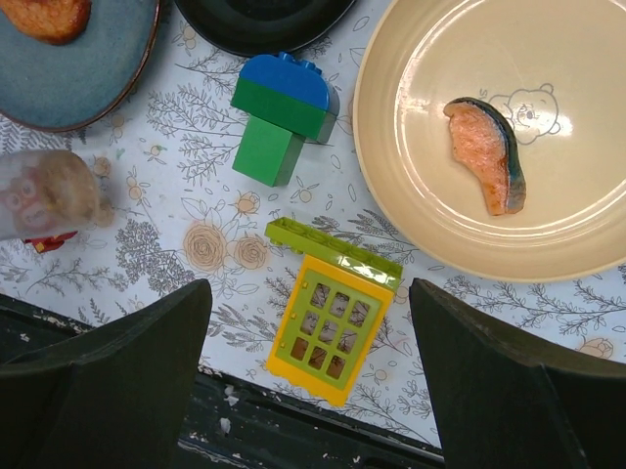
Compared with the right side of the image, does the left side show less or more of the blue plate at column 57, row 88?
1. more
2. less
1
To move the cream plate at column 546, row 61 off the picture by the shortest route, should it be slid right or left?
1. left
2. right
2
